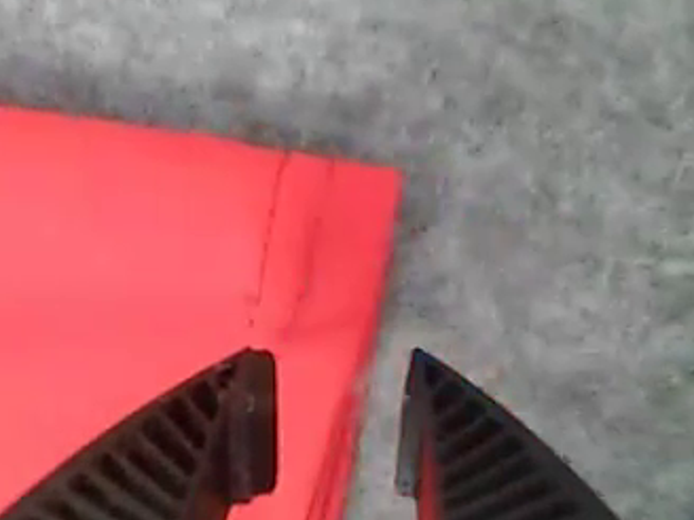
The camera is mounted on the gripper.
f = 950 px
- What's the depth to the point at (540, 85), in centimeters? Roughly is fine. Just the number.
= 14
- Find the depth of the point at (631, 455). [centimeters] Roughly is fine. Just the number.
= 16
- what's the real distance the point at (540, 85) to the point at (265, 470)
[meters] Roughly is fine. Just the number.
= 0.07
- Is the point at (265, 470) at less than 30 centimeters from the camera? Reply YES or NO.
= YES
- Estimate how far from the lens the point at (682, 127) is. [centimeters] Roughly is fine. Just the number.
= 14
